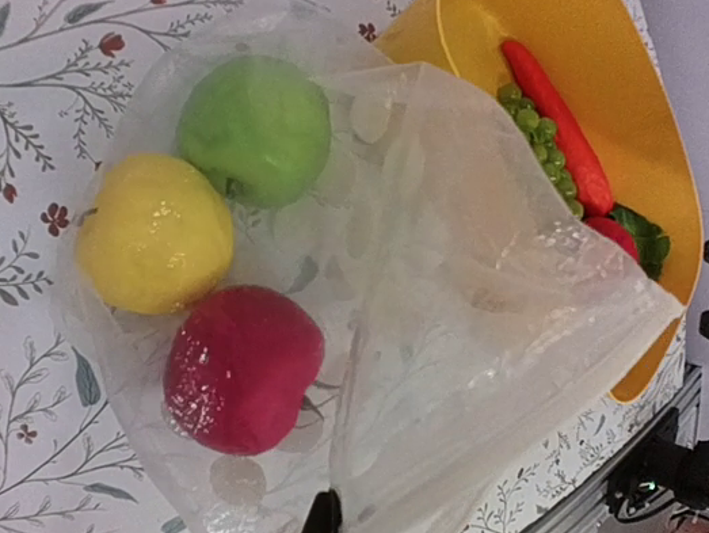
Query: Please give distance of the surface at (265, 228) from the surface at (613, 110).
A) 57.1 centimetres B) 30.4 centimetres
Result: B)
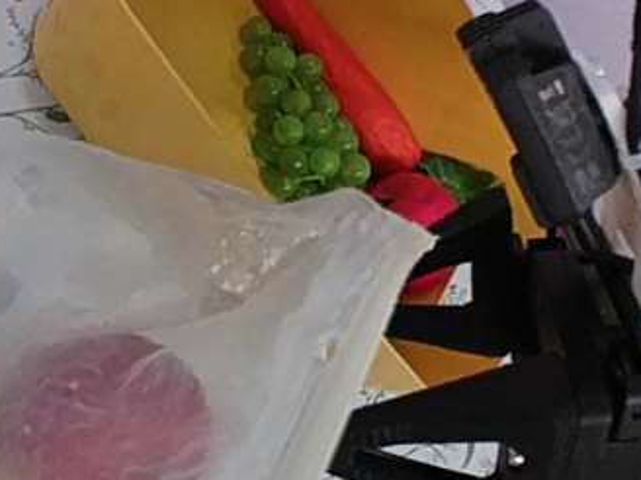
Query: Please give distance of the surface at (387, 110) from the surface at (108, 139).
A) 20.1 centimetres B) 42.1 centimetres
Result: A)
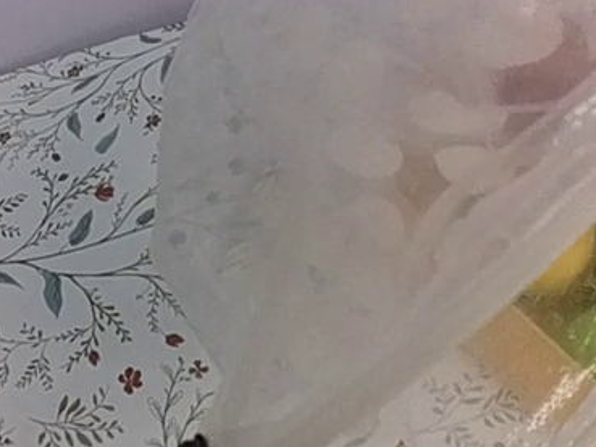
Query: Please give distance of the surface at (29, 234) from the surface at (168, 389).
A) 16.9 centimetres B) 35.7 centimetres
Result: A)
